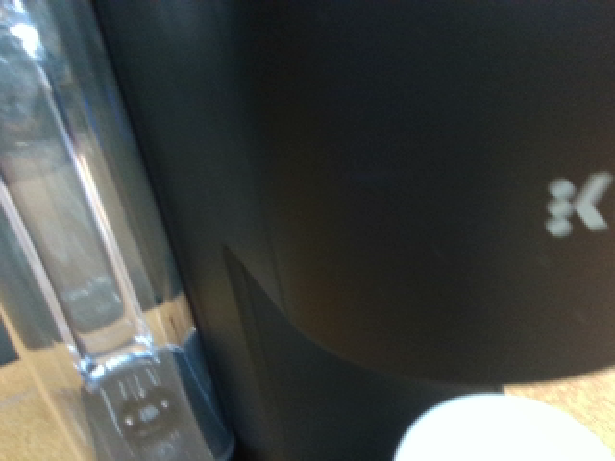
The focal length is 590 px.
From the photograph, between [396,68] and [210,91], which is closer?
[396,68]

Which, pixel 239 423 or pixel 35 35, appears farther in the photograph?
pixel 239 423

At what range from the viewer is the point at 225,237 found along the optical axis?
17.8 centimetres

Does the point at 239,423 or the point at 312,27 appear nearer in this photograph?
the point at 312,27

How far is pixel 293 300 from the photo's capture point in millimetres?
139

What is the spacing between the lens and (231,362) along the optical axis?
0.250m

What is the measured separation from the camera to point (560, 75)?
8.9 centimetres

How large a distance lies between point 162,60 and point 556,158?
0.111m

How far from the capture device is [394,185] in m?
0.103

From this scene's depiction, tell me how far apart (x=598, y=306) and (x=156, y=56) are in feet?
0.420

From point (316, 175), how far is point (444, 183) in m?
0.025

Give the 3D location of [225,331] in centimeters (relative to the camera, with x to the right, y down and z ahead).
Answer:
(-3.7, 4.1, 23.6)

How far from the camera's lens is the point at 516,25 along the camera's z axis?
86 millimetres

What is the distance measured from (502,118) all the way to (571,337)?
0.152 feet

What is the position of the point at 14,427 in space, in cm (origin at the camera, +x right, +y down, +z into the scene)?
(-20.6, 13.5, 40.3)

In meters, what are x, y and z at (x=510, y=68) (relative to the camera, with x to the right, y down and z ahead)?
(0.029, -0.024, 0.088)

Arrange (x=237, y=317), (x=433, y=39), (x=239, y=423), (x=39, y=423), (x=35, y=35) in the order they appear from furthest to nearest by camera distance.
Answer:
(x=39, y=423), (x=239, y=423), (x=237, y=317), (x=35, y=35), (x=433, y=39)

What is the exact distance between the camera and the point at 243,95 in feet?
0.387

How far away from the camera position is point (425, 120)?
9.4 centimetres

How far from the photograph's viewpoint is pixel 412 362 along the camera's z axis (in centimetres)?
12.1

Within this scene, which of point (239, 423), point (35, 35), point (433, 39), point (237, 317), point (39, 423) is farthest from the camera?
point (39, 423)

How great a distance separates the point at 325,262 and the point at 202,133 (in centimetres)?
5.5

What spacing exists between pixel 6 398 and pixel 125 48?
340 millimetres
